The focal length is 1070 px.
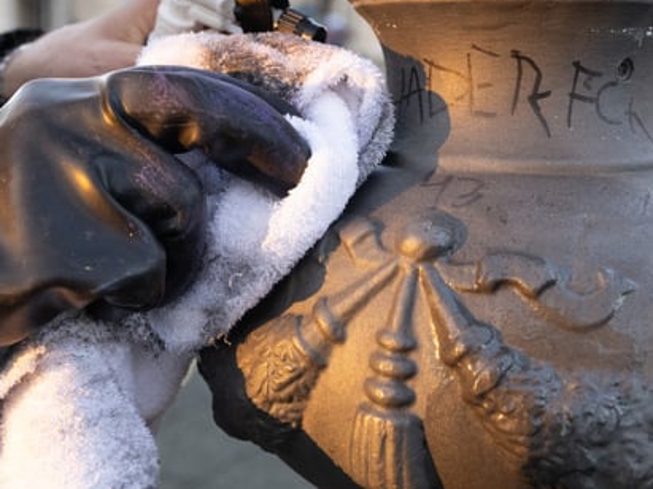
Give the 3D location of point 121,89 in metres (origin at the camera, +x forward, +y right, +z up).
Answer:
(0.83, -0.16, 0.12)

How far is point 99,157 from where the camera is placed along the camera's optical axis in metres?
0.82

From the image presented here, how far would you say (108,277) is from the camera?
31.6 inches

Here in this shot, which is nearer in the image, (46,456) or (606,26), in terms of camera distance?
(46,456)

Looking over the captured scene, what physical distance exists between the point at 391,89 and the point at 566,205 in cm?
24

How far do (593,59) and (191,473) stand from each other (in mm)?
2793

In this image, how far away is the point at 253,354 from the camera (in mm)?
954

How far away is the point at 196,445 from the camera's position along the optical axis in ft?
12.6

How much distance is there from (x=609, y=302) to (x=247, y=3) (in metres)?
0.48

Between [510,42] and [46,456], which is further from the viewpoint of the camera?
[510,42]

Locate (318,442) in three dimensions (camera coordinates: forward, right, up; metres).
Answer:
(0.96, -0.01, -0.18)

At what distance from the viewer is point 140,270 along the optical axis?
0.81m

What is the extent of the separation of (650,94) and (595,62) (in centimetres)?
10

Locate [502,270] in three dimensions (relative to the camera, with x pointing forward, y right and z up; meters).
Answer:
(0.91, 0.14, -0.02)

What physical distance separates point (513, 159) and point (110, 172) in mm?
389

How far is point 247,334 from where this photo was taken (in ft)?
3.16

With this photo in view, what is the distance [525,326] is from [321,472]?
0.24 metres

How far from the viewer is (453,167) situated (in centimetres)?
101

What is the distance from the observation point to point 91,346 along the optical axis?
0.87 metres

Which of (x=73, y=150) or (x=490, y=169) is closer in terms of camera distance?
(x=73, y=150)

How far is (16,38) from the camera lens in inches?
61.6
